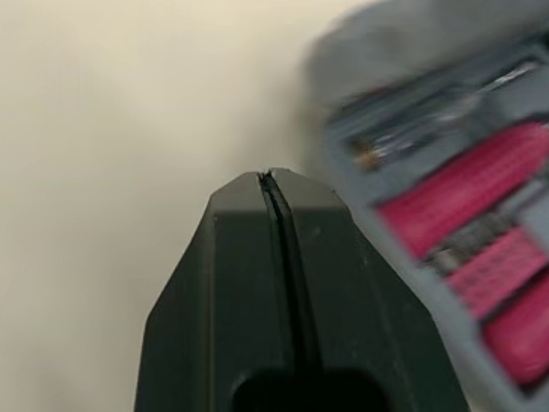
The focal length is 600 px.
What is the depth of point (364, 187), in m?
0.213
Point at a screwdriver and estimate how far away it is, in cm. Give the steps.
Position in the image: (509, 159)
Edge pixels: (483, 142), (515, 186)
Apparent span = √((515 - 483)² + (186 - 142)²) = 54 px
Actual span ≈ 2.1 cm
Depth = focal length · actual span / apparent span = 600 · 2.1 / 54 = 23.3 cm
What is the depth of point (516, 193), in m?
0.230
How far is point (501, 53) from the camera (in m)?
0.264
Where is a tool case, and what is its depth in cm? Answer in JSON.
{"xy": [454, 76], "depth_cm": 24.8}
